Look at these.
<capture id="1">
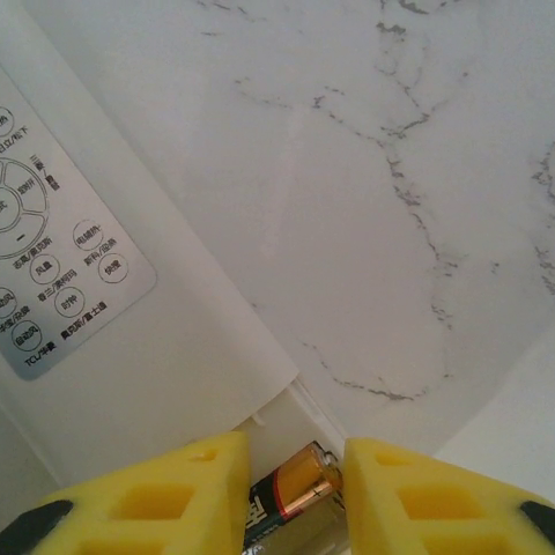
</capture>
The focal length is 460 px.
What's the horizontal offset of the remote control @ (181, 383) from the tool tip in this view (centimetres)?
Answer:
left 2.4
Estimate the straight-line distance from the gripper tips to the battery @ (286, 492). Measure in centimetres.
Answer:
0.7
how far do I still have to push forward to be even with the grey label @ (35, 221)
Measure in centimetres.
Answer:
2.3
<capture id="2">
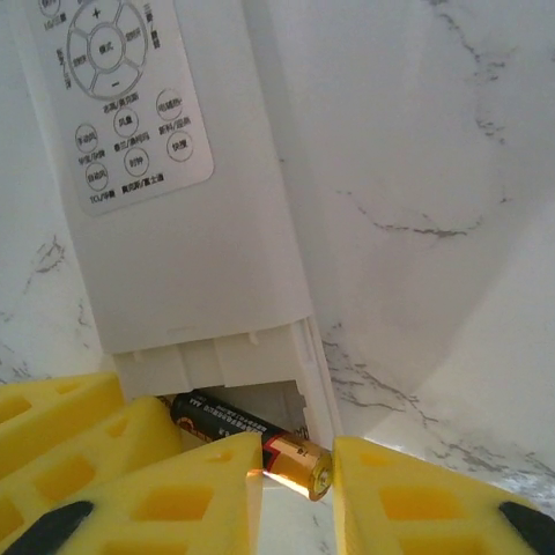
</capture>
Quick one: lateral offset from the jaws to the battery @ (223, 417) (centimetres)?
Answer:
left 1.7
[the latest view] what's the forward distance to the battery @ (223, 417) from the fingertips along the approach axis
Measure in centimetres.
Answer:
1.3
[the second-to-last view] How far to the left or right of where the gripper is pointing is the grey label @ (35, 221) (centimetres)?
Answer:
left 5.7
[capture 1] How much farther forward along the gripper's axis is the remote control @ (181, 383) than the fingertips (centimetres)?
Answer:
0.8
